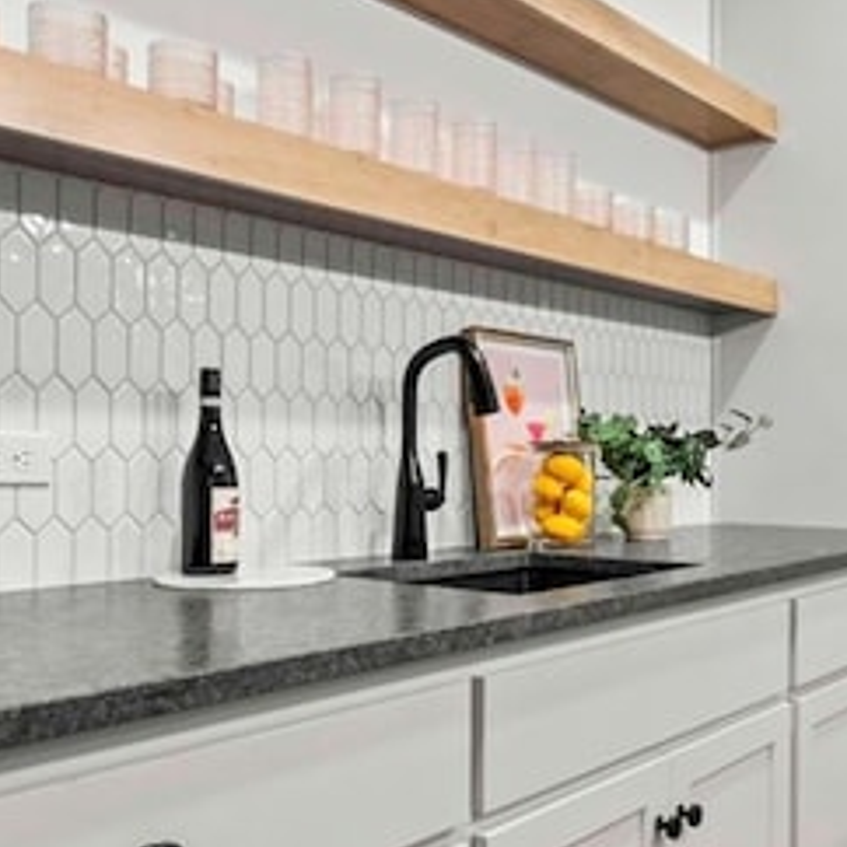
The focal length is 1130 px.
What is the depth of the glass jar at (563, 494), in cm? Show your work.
Edge pixels: (562, 443), (562, 546)
True size ≈ 19.9 cm
Size in the image = 546 - 443 = 103 px
Depth = focal length · true size / size in the image = 1130 · 19.9 / 103 = 218.3 cm
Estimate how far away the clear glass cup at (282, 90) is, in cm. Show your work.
Edge pixels: (286, 55), (286, 132)
True size ≈ 11.7 cm
Size in the image = 132 - 55 = 77 px
Depth = focal length · true size / size in the image = 1130 · 11.7 / 77 = 171.7 cm
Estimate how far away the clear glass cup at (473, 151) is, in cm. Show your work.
Edge pixels: (473, 119), (473, 187)
True size ≈ 12.3 cm
Size in the image = 187 - 119 = 68 px
Depth = focal length · true size / size in the image = 1130 · 12.3 / 68 = 204.4 cm
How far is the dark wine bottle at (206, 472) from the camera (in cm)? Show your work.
Edge pixels: (213, 367), (209, 576)
True size ≈ 31.0 cm
Size in the image = √((213 - 209)² + (576 - 367)²) = 209 px
Depth = focal length · true size / size in the image = 1130 · 31.0 / 209 = 167.6 cm
